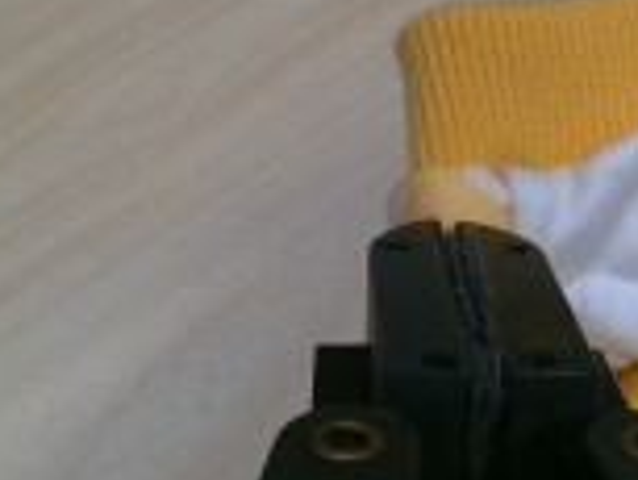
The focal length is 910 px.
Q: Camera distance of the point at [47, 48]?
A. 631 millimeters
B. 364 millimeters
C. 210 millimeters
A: C
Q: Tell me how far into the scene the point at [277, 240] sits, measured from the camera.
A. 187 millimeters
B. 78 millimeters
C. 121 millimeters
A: A
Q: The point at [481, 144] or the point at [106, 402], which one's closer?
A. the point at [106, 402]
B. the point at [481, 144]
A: B
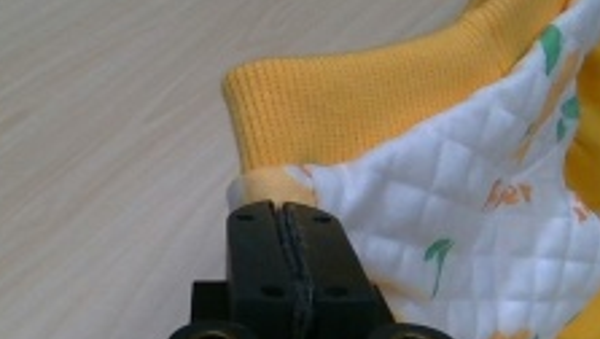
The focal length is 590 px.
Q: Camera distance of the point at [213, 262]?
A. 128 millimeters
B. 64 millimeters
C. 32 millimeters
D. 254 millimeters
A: D
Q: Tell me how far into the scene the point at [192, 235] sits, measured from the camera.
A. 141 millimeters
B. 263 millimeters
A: B
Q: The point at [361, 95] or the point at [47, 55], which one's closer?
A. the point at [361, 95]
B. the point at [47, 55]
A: A
